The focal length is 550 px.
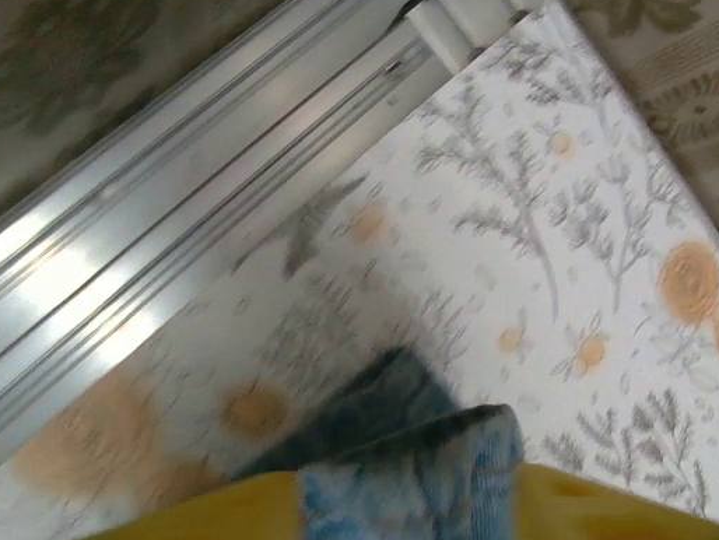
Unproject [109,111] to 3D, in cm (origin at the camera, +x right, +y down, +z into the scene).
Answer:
(-9.6, -6.1, 21.8)

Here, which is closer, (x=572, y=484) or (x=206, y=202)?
(x=572, y=484)

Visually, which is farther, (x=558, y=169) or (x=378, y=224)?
(x=558, y=169)

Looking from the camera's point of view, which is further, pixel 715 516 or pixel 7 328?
pixel 715 516

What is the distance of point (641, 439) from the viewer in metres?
0.243

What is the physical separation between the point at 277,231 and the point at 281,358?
0.047 m

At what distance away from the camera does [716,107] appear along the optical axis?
0.238 metres

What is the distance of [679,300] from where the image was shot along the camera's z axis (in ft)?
0.825

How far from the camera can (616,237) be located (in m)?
0.243

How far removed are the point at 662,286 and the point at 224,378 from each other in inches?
7.93

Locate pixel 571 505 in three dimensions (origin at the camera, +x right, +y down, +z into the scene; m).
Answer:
(0.029, 0.032, 0.071)

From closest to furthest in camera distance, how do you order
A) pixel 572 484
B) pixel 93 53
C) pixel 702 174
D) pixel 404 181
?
1. pixel 572 484
2. pixel 93 53
3. pixel 404 181
4. pixel 702 174

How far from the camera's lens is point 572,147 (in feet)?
0.782

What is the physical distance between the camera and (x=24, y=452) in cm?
18.0

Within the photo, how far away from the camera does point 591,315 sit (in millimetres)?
238

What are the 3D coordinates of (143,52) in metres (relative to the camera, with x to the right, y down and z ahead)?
(-0.076, -0.076, 0.199)

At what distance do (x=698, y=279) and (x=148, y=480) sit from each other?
0.257 meters

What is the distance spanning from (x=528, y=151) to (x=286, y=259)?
11.4 cm

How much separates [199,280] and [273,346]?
3.5cm

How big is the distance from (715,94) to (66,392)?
288 millimetres

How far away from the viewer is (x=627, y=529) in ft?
0.222

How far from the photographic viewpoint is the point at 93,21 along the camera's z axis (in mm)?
161

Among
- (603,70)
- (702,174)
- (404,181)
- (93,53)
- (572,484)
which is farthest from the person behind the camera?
(702,174)
